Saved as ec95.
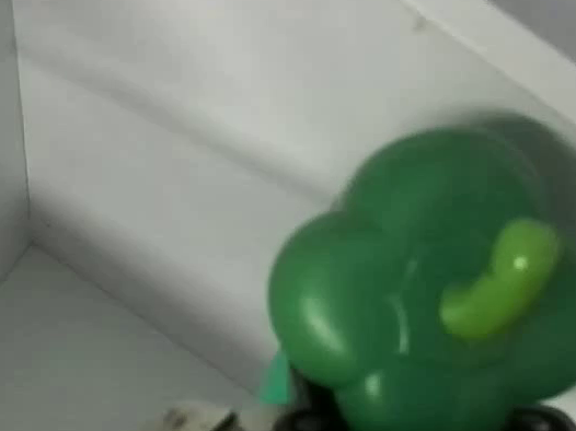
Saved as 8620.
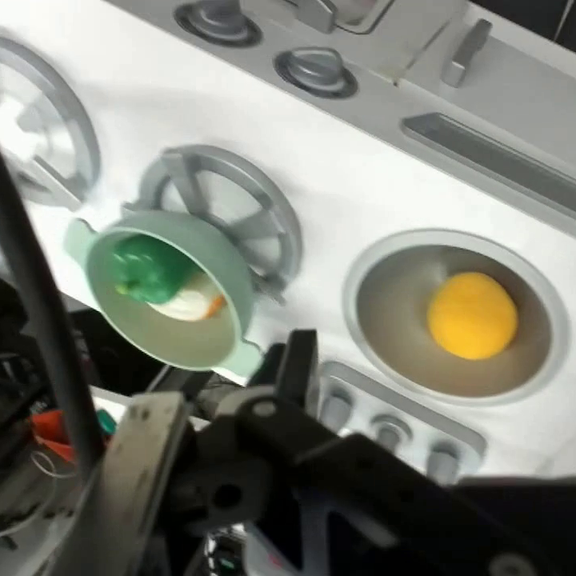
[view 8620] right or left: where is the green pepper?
Left

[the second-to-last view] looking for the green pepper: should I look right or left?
Right

